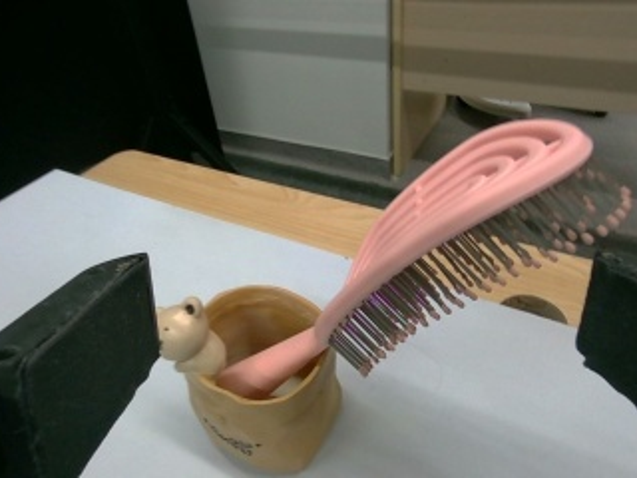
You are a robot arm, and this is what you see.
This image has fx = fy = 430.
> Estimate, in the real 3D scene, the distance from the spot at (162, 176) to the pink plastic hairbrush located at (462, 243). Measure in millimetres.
~483 millimetres
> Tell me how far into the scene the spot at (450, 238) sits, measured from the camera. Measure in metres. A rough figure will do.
The depth is 0.12 metres.
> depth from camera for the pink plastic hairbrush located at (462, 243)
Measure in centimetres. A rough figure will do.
13 centimetres, roughly.
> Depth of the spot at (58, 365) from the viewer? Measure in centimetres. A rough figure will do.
Depth: 6 centimetres.
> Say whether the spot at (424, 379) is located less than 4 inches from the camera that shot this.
No
